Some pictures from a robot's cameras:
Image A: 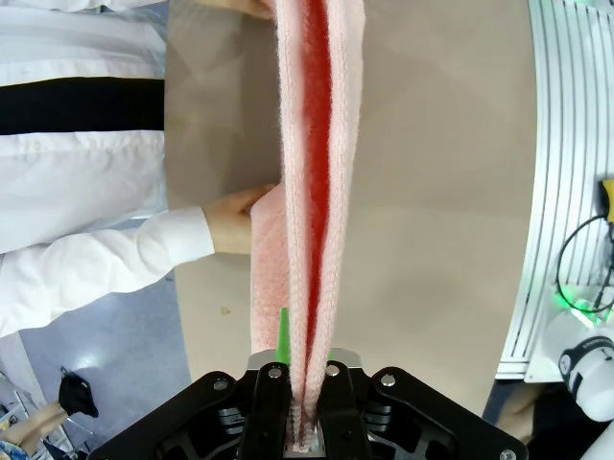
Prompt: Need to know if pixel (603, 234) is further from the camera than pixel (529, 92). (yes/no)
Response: yes

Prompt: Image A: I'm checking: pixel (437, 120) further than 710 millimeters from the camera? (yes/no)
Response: no

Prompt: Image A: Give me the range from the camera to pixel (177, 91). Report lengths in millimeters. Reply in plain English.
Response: Its depth is about 524 millimeters.

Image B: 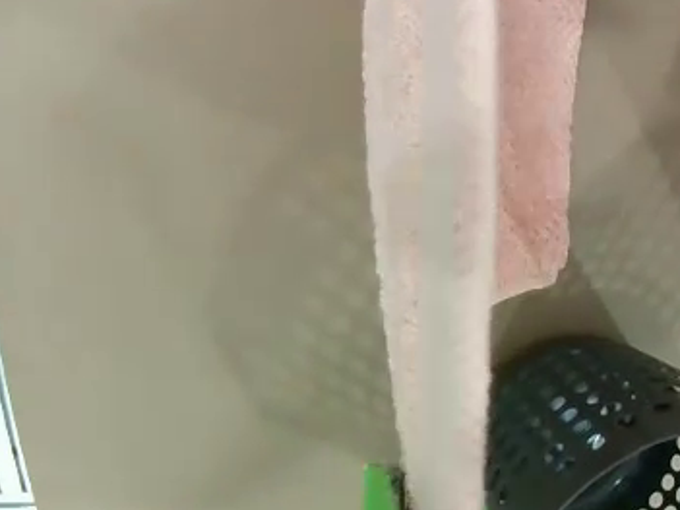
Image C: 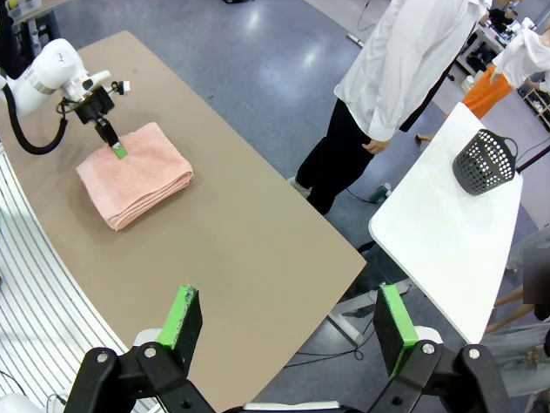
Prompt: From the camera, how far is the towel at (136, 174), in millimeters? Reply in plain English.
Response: I'd estimate 699 millimeters.

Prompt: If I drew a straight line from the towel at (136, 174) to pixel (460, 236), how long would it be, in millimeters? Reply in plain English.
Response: Approximately 1080 millimeters.

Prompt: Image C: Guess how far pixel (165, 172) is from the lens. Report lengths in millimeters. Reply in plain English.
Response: It's 723 millimeters away.

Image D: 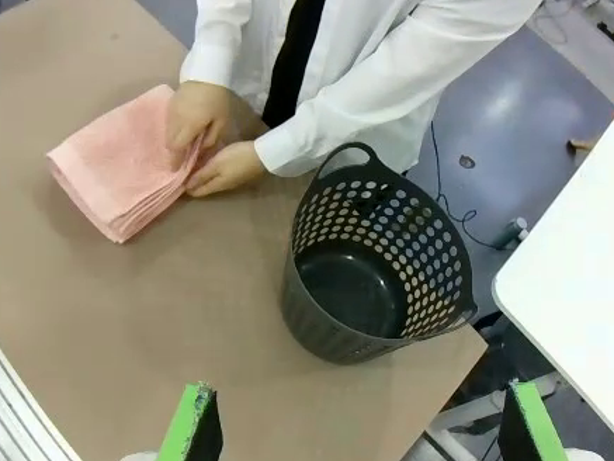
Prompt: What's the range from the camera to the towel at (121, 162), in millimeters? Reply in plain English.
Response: Around 755 millimeters.

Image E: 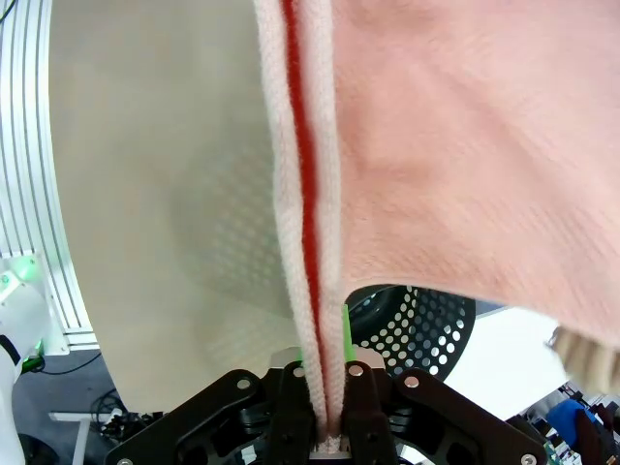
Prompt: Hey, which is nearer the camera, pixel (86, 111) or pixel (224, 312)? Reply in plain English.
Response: Pixel (86, 111) is closest.

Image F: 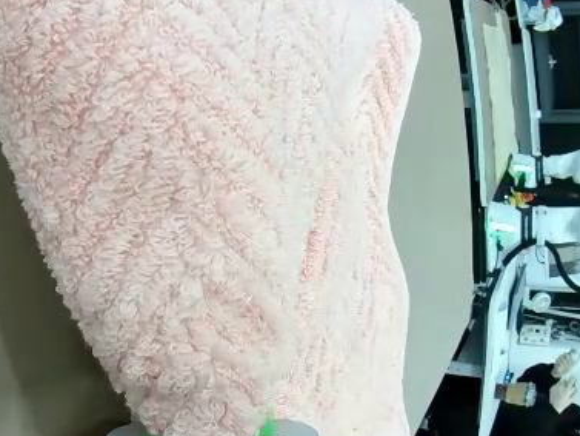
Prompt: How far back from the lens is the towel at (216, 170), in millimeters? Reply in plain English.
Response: 109 millimeters or so.

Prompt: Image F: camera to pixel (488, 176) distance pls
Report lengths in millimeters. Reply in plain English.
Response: Roughly 1544 millimeters from the viewpoint.

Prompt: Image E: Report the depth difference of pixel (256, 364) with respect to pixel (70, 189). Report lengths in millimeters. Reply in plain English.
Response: Around 195 millimeters deeper.

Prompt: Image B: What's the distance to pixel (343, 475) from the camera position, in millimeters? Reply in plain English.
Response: Estimated at 541 millimeters.

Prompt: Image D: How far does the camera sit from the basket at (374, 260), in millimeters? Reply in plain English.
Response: Its depth is about 815 millimeters.

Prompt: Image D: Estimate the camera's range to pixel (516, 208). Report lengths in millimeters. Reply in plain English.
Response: I'd say 2187 millimeters.

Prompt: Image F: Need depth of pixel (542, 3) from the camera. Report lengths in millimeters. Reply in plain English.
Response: That's 3491 millimeters.

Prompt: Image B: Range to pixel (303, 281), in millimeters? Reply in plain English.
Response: 496 millimeters from the camera.

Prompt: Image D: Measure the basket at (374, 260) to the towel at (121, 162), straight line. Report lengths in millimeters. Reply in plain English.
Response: Somewhere around 433 millimeters.

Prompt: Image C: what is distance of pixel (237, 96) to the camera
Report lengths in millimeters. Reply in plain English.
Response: The camera is 2147 millimeters from pixel (237, 96).

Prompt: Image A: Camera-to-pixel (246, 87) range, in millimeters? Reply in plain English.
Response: About 498 millimeters.

